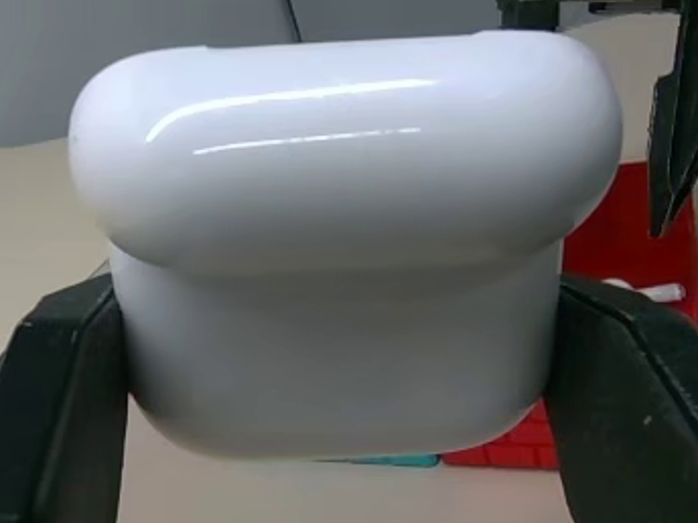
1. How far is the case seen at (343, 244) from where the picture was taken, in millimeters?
About 72 millimeters
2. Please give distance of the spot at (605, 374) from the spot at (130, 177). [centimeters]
About 5.0 centimeters
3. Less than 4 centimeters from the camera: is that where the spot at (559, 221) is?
Nope
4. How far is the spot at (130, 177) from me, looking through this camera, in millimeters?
About 67 millimeters
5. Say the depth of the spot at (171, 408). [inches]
About 3.5 inches
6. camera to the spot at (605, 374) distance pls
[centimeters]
About 8.2 centimeters
